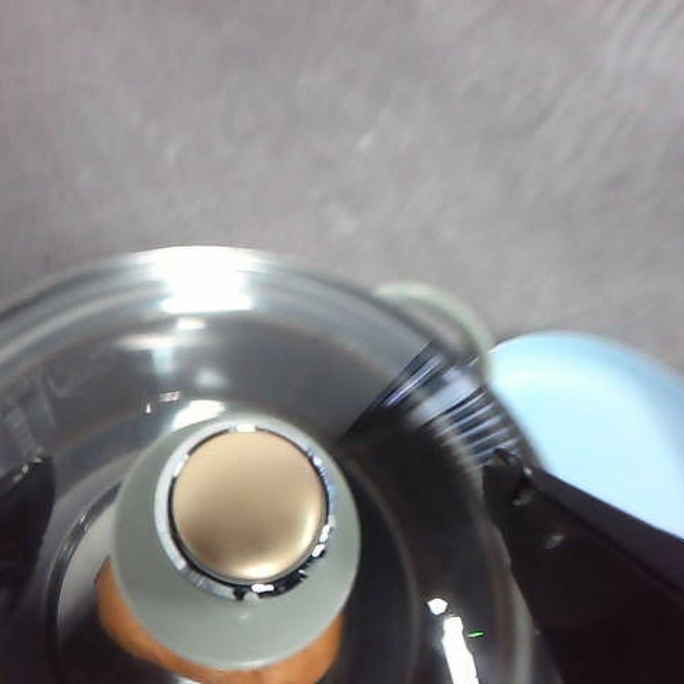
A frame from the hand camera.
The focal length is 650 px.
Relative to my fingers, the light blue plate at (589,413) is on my right.
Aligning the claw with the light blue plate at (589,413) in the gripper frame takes 0.202m to the right and 0.117m down.
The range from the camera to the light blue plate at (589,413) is 0.416m.
